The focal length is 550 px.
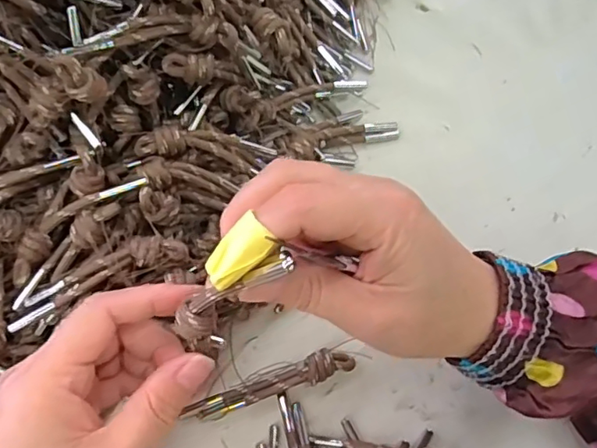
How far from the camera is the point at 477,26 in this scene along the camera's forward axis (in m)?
0.421

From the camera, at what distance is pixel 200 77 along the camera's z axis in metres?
0.309

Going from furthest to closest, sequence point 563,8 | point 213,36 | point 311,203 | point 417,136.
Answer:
point 563,8 → point 417,136 → point 213,36 → point 311,203

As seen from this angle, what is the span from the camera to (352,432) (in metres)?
0.287

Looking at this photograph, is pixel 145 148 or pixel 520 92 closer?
pixel 145 148

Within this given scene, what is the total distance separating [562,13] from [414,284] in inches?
13.21

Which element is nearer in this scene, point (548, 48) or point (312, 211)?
point (312, 211)

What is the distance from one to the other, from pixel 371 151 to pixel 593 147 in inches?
6.03

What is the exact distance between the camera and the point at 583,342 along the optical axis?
8.69 inches

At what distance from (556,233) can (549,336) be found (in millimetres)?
136

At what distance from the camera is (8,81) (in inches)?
11.18

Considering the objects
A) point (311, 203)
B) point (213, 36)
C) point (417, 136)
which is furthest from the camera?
point (417, 136)

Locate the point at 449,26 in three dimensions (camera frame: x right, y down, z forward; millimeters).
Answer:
(117, -153, 422)

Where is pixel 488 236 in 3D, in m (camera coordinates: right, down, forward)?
(0.119, 0.008, 0.341)

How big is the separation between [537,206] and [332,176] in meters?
0.193

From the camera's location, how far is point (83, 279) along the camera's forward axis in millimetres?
284

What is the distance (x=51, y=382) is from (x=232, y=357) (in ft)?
0.370

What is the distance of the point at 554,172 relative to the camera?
14.13 inches

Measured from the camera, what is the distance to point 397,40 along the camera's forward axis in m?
0.415

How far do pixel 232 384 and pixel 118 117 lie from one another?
6.21 inches

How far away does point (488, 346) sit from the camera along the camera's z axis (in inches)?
8.75

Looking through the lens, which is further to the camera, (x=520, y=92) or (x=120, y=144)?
(x=520, y=92)

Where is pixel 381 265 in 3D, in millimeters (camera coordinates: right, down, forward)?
(31, 16, 206)
